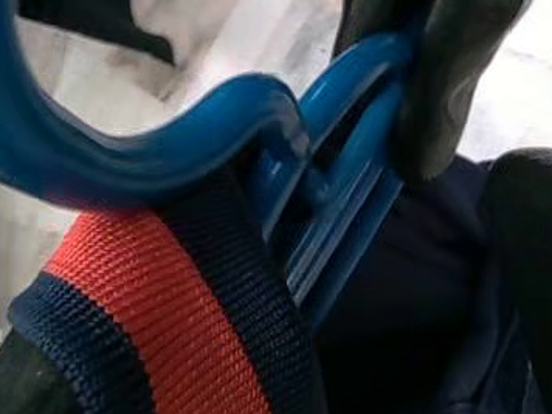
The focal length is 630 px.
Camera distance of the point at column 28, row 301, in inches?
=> 2.7 in
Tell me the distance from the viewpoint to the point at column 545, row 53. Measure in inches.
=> 32.4 in
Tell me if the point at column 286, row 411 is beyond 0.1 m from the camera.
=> no
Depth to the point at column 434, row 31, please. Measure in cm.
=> 12.1 cm
